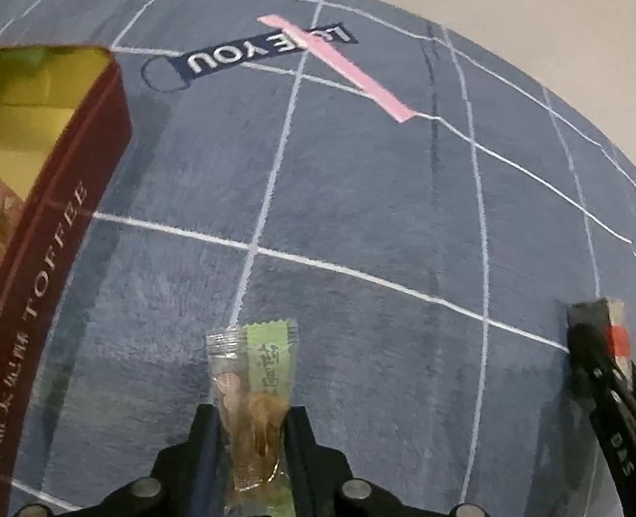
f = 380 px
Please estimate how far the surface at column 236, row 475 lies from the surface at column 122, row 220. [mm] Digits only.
118
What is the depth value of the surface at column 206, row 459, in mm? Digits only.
82
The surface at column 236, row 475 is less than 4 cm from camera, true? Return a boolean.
False
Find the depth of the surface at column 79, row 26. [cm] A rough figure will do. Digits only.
20
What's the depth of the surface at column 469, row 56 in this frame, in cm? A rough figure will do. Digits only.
30
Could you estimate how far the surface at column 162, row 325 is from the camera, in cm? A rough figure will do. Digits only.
14
